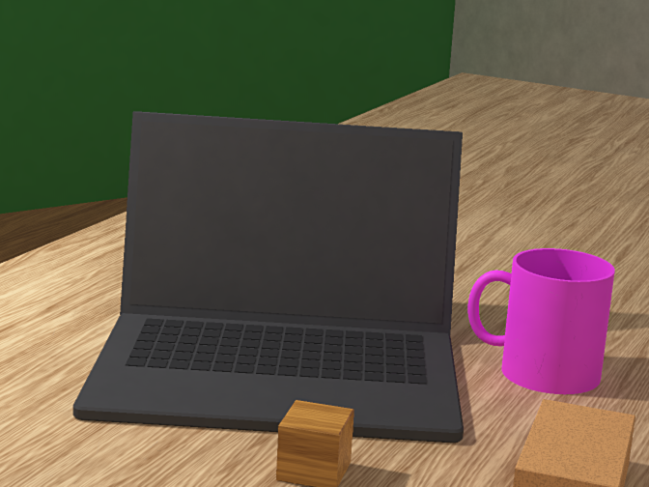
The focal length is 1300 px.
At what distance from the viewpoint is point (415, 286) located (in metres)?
1.25

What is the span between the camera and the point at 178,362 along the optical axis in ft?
3.75

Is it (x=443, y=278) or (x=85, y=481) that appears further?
(x=443, y=278)

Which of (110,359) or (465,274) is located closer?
(110,359)

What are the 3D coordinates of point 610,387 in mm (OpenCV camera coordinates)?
(260, 131, 1171)

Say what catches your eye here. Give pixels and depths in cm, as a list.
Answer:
- mug (551, 319): 113.2 cm
- laptop (284, 277): 124.8 cm
- block (314, 444): 95.9 cm

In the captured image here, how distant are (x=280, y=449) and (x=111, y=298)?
41.1 cm

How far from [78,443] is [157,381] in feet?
0.36

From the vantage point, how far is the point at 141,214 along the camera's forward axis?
49.28 inches

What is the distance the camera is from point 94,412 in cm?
105.2

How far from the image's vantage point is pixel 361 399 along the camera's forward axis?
109.2 cm

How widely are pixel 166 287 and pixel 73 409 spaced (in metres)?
0.22

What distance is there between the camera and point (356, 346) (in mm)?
1202

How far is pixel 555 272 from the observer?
120.9 centimetres

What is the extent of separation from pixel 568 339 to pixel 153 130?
442 millimetres

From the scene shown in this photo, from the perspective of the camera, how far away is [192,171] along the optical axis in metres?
1.25

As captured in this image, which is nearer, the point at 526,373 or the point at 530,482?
the point at 530,482

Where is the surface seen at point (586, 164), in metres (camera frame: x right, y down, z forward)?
(0.398, -0.120, 1.958)
